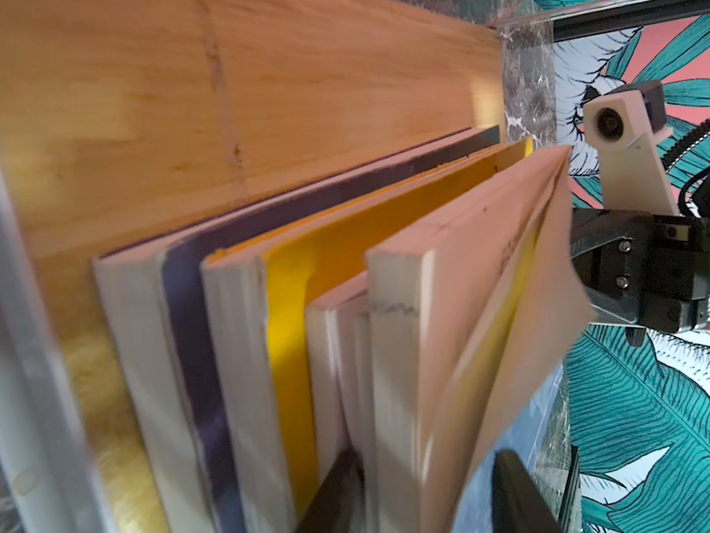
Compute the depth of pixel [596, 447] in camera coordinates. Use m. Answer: 0.82
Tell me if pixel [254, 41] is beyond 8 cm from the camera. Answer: yep
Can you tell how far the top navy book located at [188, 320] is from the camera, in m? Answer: 0.09
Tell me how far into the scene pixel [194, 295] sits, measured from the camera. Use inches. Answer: 4
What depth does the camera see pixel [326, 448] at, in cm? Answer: 9
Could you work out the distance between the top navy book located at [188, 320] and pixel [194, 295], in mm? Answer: 4
